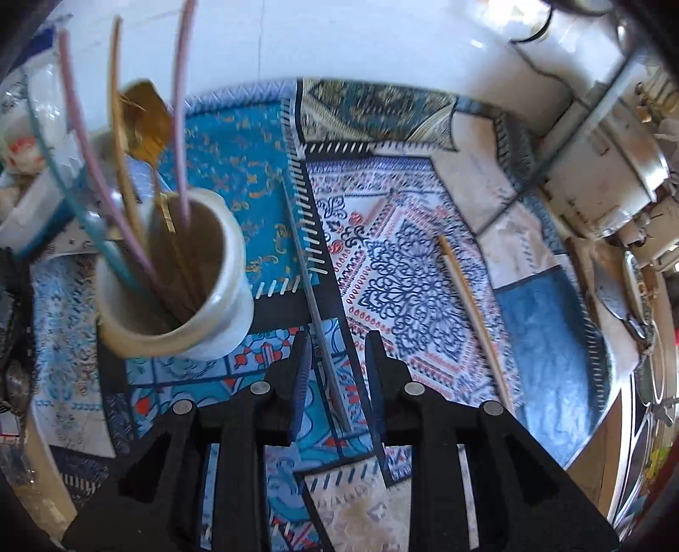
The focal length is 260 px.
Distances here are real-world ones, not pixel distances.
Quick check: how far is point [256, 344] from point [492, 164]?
Around 43.2 centimeters

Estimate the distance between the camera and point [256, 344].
Around 18.6 centimeters

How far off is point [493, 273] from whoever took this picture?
Around 25.6 centimeters

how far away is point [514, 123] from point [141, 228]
Around 54.1 centimeters

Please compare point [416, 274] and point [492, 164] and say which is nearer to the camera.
Point [416, 274]

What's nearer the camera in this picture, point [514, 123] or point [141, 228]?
Point [141, 228]

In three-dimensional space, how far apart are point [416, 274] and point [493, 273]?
Around 10.3 centimeters

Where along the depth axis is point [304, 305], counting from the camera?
Around 20.5 centimeters

